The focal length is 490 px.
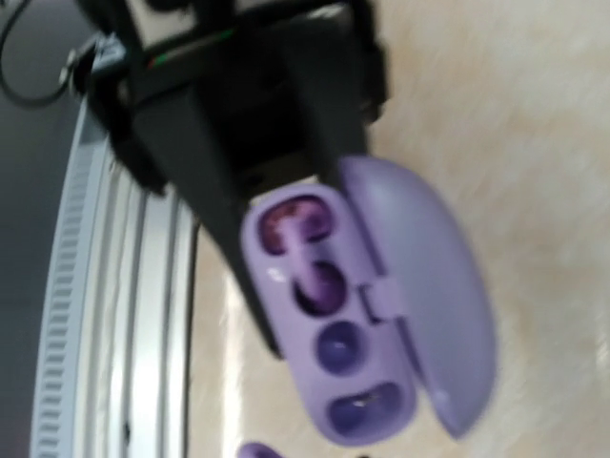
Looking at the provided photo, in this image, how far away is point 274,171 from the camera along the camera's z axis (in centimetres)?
17.1

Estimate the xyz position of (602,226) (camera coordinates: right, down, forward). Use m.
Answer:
(0.226, -0.002, 0.329)

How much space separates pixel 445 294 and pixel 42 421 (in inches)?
14.36

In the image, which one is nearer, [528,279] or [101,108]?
[101,108]

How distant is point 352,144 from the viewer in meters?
0.129

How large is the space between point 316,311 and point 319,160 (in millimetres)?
48

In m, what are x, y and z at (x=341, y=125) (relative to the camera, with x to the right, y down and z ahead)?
(0.011, -0.028, 0.130)

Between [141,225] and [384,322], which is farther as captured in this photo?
[141,225]

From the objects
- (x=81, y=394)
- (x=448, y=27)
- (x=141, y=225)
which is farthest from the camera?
(x=448, y=27)

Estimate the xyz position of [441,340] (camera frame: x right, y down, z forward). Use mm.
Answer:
(26, 21, 88)

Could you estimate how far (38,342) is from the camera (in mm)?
363

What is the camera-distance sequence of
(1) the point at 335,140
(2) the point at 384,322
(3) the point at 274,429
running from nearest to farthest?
1. (2) the point at 384,322
2. (1) the point at 335,140
3. (3) the point at 274,429

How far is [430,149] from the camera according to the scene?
37.4cm

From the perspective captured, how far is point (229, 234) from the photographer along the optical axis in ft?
0.412

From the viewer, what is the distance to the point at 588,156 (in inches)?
13.82

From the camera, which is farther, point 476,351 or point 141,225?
point 141,225

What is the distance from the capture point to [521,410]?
0.294 m

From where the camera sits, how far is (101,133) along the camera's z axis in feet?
1.411

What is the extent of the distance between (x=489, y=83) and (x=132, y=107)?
0.340 metres

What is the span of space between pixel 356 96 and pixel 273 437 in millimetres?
255

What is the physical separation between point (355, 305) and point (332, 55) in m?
0.073

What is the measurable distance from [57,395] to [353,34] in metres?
0.339

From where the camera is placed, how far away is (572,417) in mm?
286
